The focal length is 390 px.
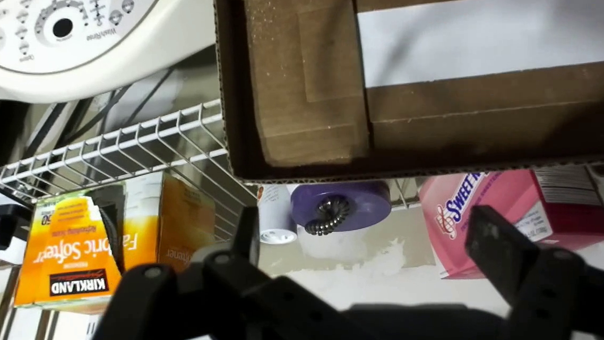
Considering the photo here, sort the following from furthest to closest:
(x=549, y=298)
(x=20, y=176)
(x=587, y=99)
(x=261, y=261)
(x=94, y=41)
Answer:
(x=261, y=261)
(x=94, y=41)
(x=20, y=176)
(x=587, y=99)
(x=549, y=298)

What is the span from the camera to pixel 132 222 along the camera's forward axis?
0.396 m

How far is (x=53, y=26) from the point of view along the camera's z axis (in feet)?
1.696

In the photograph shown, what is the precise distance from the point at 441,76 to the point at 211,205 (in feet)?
1.104

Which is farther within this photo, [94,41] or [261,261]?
[261,261]

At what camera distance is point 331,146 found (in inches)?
9.24

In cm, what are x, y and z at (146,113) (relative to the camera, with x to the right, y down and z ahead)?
(-35.5, -12.8, 88.2)

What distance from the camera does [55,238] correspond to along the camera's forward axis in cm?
40.5

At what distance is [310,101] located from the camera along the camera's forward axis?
23.9 centimetres

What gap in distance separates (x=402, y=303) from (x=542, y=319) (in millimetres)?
496

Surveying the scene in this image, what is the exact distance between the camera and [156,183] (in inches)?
16.05

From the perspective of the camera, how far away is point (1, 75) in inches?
21.35

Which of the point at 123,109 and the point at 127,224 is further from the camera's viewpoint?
the point at 123,109

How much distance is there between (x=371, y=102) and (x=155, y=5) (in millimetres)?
369

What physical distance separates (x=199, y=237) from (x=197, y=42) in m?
0.263

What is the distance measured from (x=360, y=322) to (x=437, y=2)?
0.220 meters

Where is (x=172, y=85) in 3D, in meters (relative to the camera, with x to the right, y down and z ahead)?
(-0.296, -0.193, 0.886)

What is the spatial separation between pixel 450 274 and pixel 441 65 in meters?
0.240

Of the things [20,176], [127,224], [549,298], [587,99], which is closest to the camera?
[549,298]

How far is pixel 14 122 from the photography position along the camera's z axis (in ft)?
3.552

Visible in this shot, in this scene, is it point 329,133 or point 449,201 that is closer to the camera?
point 329,133

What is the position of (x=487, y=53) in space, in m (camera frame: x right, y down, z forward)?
(0.110, -0.069, 0.235)

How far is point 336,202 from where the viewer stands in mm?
318
